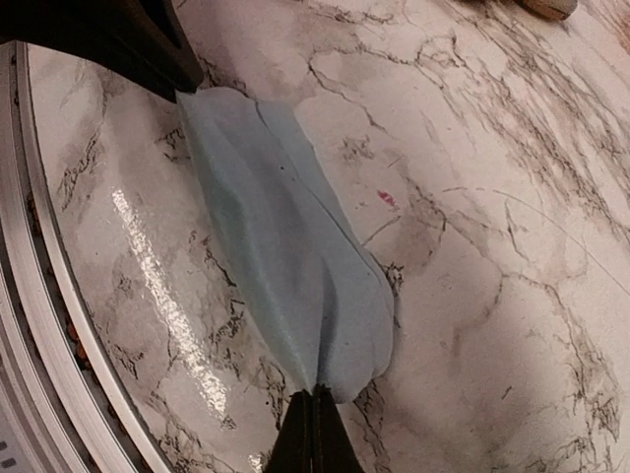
the spot at (x=216, y=304) further than 10 inches from cam -> No.
Next, the distance between the spot at (x=480, y=386) and the spot at (x=50, y=73). -> 11.9 inches.
Please tell me the depth of the spot at (x=180, y=186) as seen from the camera. -> 5.7 inches.
Which is nearer to us in this shot, the spot at (x=50, y=73) or the spot at (x=249, y=430)? -> The spot at (x=249, y=430).
What's the distance from my viewpoint to the spot at (x=57, y=120)? -> 5.9 inches.
